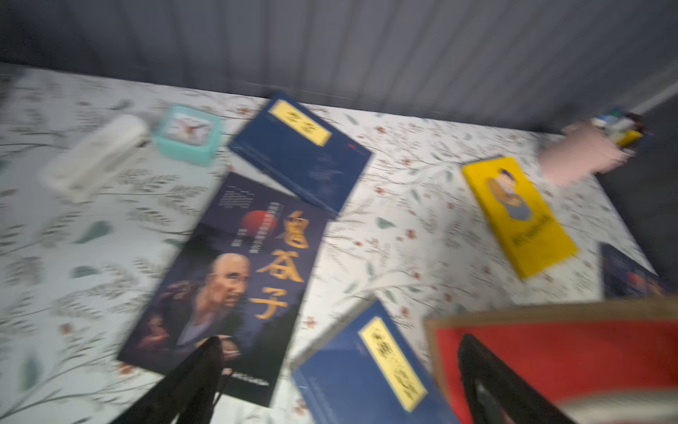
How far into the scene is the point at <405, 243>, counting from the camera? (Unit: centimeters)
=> 36.3 centimeters
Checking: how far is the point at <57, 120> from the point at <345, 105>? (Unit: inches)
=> 15.9 inches
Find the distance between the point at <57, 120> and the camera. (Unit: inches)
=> 11.2 inches
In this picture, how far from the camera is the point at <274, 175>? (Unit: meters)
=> 0.333 meters
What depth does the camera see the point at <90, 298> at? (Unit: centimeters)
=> 23.0 centimeters
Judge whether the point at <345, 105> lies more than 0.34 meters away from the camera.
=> yes
